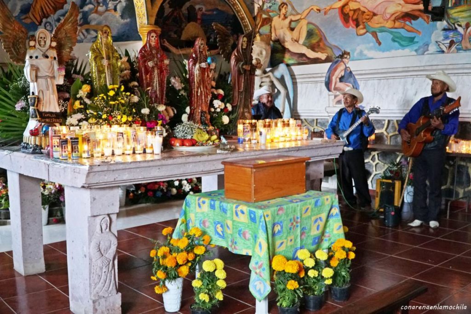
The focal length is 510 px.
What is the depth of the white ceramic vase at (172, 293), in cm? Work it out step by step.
Edges: (173, 279), (170, 312)
Physical span ≈ 26.6 cm
Span in the image = √((173 - 170)² + (312 - 279)²) = 33 px
Distance from the camera = focal length × physical span / span in the image = 510 × 26.6 / 33 = 411.1 cm
